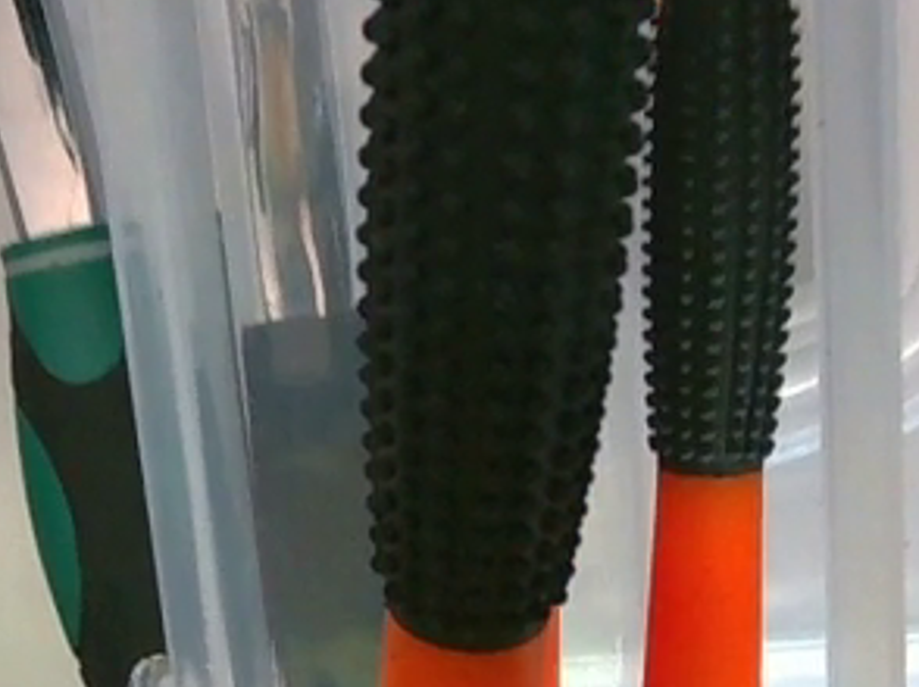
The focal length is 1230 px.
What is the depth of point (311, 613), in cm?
14.6
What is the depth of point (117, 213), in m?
0.142
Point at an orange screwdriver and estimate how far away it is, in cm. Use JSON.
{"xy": [507, 198], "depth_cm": 6.8}
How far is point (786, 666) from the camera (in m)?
0.239
